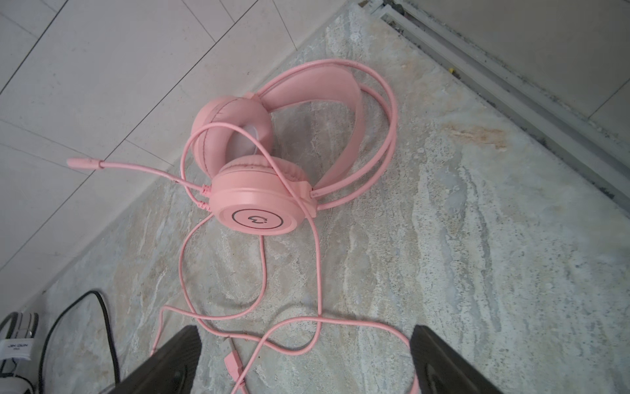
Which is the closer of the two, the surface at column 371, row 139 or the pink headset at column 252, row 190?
The pink headset at column 252, row 190.
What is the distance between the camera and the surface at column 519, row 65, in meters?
Roughly 0.243 m.
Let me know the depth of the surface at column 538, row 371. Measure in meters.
Roughly 0.159 m.
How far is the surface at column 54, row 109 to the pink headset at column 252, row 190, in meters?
Roughly 0.339 m.
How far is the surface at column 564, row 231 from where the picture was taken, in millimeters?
Roughly 172 mm.
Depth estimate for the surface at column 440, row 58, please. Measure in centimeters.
Roughly 25.8 cm.
